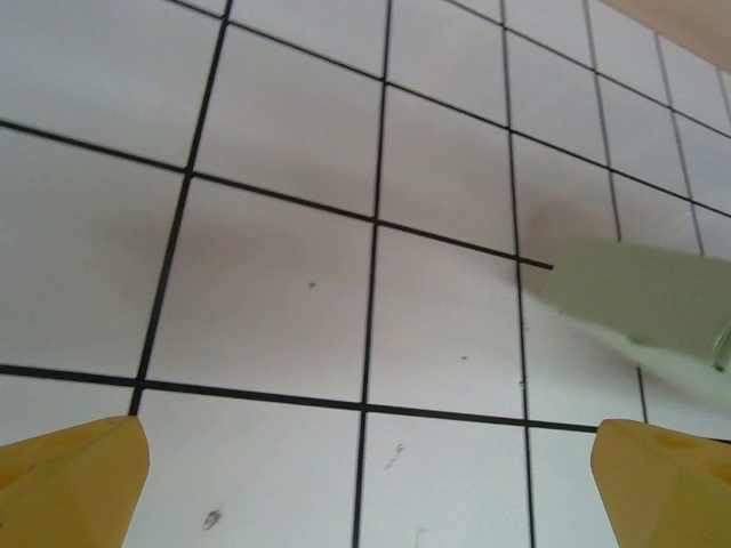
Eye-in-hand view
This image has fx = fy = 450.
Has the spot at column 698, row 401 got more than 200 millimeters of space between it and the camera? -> Yep
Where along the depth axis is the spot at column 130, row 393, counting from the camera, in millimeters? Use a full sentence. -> The spot at column 130, row 393 lies at roughly 180 millimeters from the camera.
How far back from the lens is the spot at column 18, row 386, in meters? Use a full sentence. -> In this image, the depth of the spot at column 18, row 386 is roughly 0.166 meters.
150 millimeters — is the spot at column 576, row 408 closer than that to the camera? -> Nope
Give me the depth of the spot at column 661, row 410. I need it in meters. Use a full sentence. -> The camera is separated from the spot at column 661, row 410 by 0.299 meters.
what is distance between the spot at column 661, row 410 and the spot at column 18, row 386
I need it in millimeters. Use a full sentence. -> The vector from the spot at column 661, row 410 to the spot at column 18, row 386 has a length of 357 millimeters.
